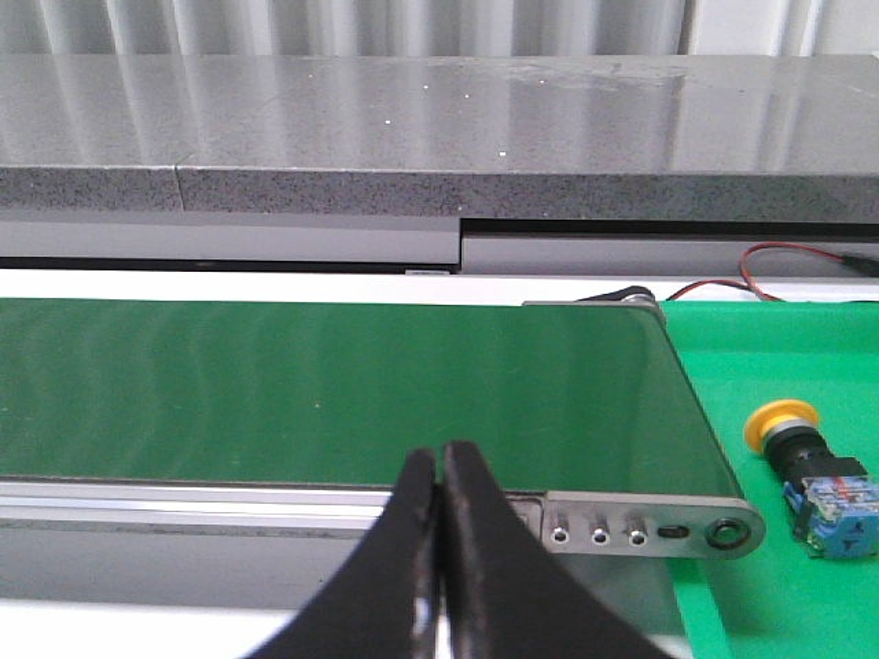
For the fingertips to be even with the button seen at 809,474, the arm must advance 18.0 cm.
Taken left-right from the claw, the button seen at 809,474 is located 17.3 cm right.
